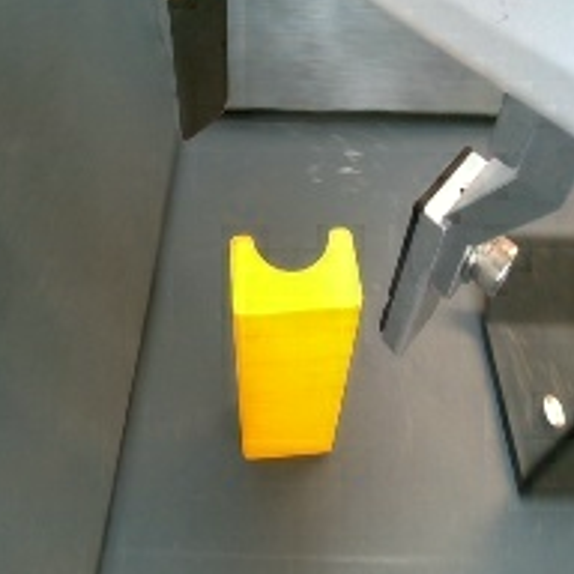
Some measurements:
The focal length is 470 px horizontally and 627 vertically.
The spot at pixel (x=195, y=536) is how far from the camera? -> Maybe 22.6 centimetres.
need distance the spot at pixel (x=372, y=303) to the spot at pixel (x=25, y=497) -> Best guess: 20.5 centimetres.
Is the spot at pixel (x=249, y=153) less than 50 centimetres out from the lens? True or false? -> True
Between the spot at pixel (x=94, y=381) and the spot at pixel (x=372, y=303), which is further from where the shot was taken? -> That would be the spot at pixel (x=372, y=303).
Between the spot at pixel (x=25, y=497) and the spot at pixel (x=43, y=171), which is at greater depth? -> Probably the spot at pixel (x=43, y=171).
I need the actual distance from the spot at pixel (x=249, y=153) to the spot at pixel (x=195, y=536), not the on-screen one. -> ~21.5 centimetres
